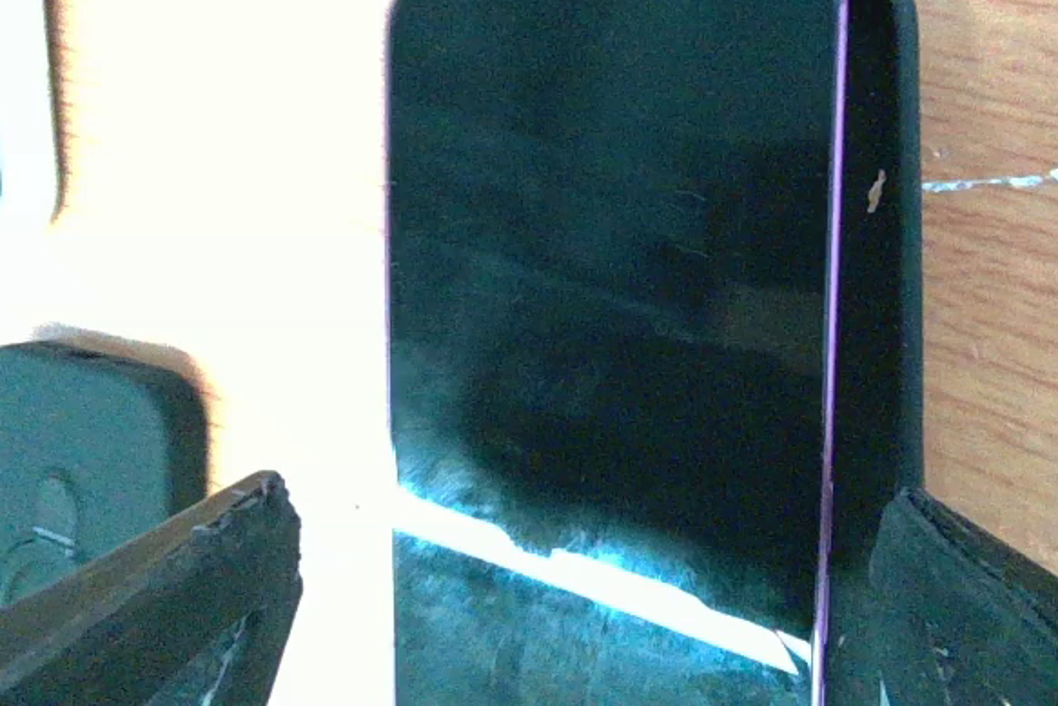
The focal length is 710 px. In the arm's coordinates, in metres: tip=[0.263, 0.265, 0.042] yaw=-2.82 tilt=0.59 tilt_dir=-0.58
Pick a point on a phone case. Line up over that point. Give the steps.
Phone case: at (881, 198)
Where the gripper would land: (618, 484)
Gap right in the picture ≈ 0.036 m
Gap up in the picture ≈ 0.042 m
Picture right, in the arm's axes = (cos(yaw), sin(yaw)) = (cos(-2.82), sin(-2.82)) = (-0.949, -0.316)
Picture up, in the arm's axes = (-sin(yaw), cos(yaw)) = (0.316, -0.949)
Move = gap right × picture right + gap up × picture up = 0.036 × (-0.949, -0.316) + 0.042 × (0.316, -0.949) = (-0.021, -0.051) m
Target = tip + move = (0.263, 0.265) + (-0.021, -0.051) = (0.242, 0.214) m
Distance to move = √((-0.021)² + (-0.051)²) = 0.055 m
Already lined up (within 0.02 m)? 0.055 ≥ 0.02, so no
